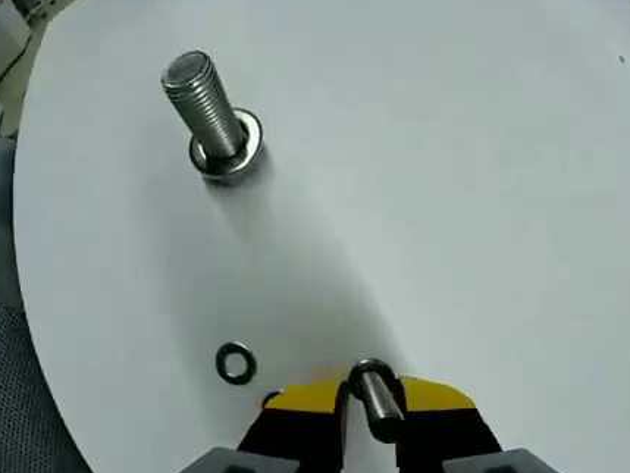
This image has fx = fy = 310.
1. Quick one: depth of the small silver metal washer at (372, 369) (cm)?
The estimated depth of the small silver metal washer at (372, 369) from the camera is 12.2 centimetres.
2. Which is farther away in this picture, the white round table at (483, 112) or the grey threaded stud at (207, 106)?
In this photo, of the white round table at (483, 112) and the grey threaded stud at (207, 106), the more distant one is the white round table.
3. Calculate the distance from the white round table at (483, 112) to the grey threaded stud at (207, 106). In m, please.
From the white round table at (483, 112) to the grey threaded stud at (207, 106) it is 0.149 metres.
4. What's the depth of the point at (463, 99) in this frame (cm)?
The point at (463, 99) lies at roughly 15.6 centimetres from the camera.
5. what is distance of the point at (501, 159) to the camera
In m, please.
Looking through the camera, the point at (501, 159) is about 0.146 metres away.
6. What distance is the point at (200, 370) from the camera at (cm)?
In camera coordinates, the point at (200, 370) has a depth of 12.7 centimetres.
